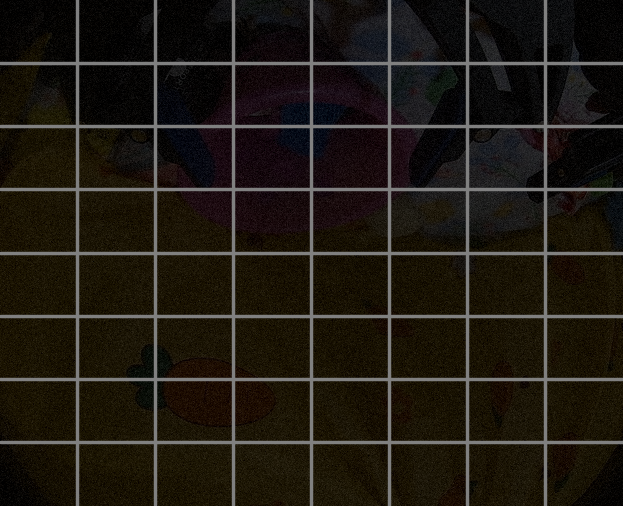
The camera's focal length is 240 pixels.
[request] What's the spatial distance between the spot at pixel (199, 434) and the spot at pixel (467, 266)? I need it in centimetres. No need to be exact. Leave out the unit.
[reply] 57
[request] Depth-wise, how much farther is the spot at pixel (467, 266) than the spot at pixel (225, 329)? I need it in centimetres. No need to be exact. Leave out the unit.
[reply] 20
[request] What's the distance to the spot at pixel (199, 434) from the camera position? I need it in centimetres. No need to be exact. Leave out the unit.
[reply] 16
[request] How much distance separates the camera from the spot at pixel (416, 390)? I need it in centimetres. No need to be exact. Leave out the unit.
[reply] 42
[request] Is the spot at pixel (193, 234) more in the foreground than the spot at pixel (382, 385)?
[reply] Yes
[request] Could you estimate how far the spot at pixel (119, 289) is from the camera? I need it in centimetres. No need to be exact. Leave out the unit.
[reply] 18
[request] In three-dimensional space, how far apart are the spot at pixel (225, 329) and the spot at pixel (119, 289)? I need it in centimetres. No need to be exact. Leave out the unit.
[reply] 13
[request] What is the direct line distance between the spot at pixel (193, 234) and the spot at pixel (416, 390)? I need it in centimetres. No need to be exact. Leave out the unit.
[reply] 51
